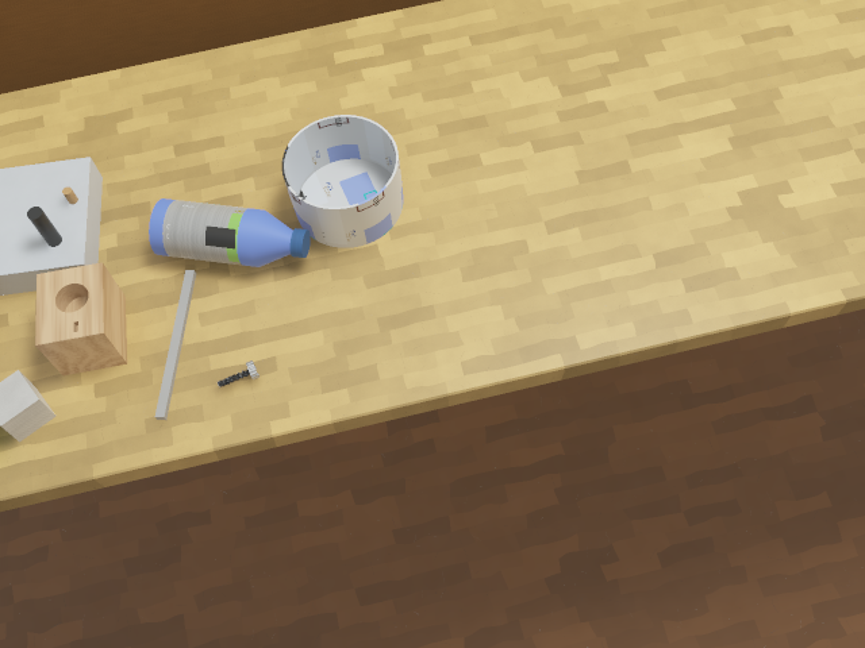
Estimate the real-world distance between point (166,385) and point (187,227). 16.5 cm
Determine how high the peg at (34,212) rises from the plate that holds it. 5.2 cm
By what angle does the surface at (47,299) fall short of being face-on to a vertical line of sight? 1°
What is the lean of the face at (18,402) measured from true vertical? 89°
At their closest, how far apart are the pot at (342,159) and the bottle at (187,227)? 0.8 cm
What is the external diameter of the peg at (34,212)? 1.6 cm
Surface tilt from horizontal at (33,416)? 90°
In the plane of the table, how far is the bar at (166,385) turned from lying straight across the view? 86°
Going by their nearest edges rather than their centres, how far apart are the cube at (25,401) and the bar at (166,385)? 10.4 cm
